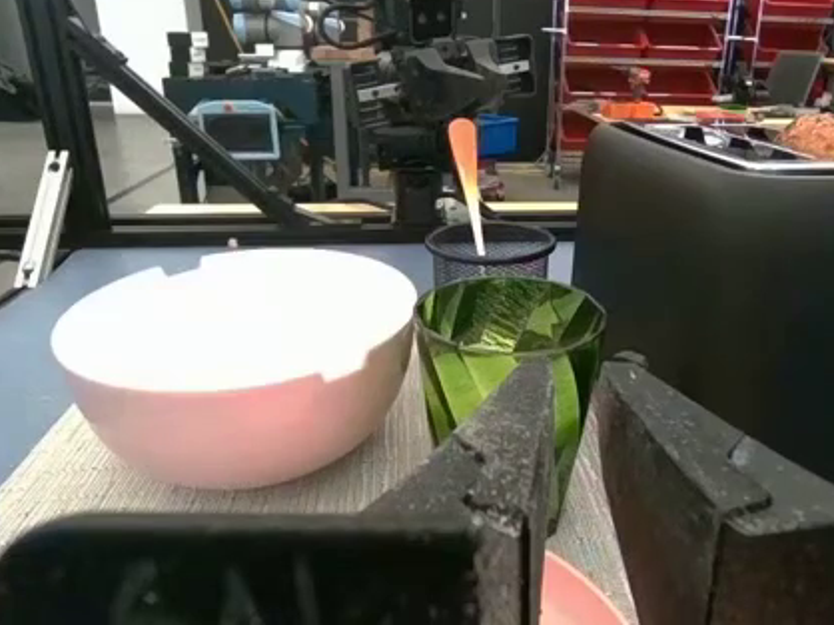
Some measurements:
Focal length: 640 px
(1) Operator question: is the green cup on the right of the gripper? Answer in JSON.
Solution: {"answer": false}
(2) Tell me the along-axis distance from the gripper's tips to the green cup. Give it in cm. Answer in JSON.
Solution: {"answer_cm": 21.2}
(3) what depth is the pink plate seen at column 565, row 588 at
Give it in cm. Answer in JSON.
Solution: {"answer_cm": 25.7}
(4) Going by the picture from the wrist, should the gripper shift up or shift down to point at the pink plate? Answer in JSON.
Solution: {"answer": "down"}
